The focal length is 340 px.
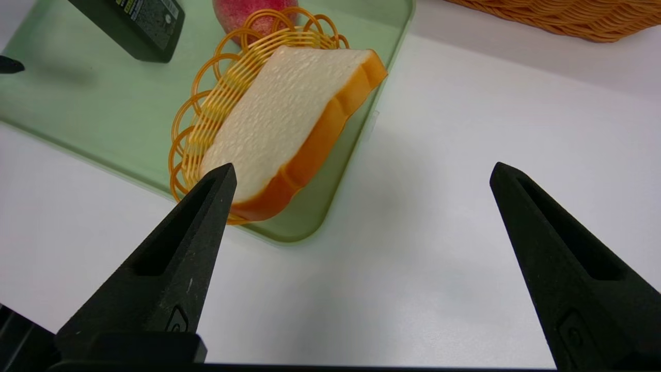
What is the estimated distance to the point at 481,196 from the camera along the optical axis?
27.0 centimetres

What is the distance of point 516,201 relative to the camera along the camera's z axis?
9.8 cm

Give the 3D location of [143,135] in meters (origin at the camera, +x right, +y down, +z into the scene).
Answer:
(-0.178, -0.050, 0.314)

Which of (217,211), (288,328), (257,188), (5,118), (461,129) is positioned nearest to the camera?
(217,211)

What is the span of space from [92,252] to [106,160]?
86mm

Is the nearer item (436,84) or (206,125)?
(206,125)

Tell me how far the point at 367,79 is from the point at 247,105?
9.8cm

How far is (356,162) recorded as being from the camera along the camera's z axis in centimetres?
28.8

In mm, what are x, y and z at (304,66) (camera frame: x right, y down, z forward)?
(-20, -87, 238)

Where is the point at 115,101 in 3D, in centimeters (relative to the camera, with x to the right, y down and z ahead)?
(-21.4, -8.5, 32.7)

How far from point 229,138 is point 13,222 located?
9.50 inches

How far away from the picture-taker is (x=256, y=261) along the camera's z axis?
27.7 cm

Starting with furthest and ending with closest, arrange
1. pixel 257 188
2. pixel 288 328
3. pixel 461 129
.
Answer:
pixel 461 129 → pixel 288 328 → pixel 257 188

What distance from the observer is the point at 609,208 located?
25.7cm

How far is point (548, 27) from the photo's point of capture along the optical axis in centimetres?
29.2

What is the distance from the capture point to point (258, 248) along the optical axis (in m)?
0.279

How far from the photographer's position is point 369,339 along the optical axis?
254 millimetres

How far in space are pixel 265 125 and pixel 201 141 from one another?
67mm

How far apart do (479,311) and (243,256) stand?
0.624ft

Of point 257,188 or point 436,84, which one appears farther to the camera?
point 436,84

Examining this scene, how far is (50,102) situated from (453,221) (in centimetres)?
40.4

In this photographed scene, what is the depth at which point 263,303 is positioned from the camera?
26.9 centimetres

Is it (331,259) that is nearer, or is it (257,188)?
(257,188)
